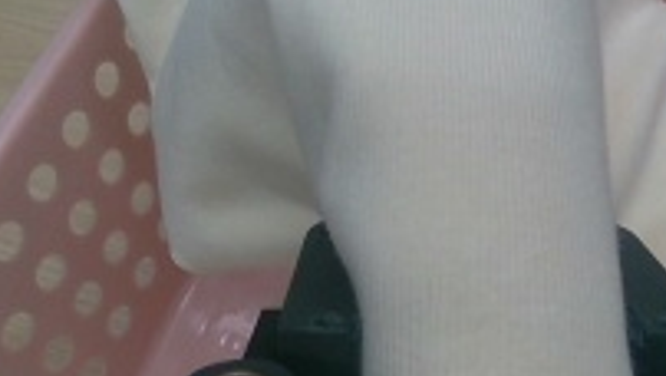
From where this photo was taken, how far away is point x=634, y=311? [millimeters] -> 74 mm
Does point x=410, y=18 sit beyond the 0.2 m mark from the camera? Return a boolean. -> False
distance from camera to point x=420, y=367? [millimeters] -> 69 mm
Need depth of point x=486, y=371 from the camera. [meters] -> 0.066 m
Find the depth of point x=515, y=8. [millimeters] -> 77 mm
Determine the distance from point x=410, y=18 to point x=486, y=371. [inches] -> 1.5 in
